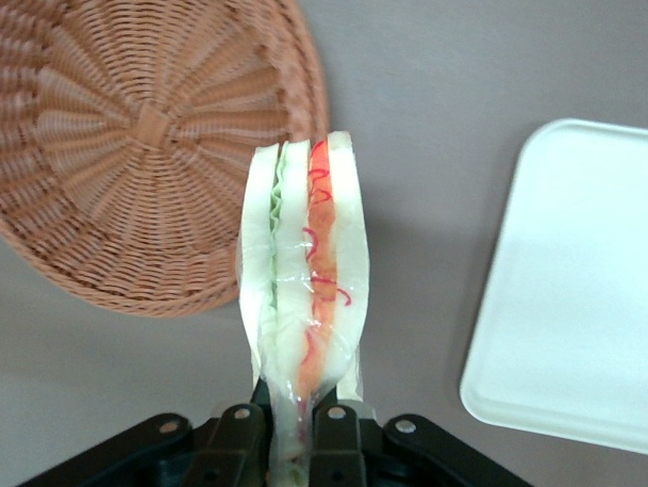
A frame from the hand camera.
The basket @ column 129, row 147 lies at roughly 34.9 cm from the camera.
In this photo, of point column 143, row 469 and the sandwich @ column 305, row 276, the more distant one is the sandwich @ column 305, row 276.
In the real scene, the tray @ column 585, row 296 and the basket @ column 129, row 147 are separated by 40.2 cm, point to point.
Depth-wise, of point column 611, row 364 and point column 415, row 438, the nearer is point column 415, row 438.
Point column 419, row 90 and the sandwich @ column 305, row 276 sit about 22.7 cm from each other.
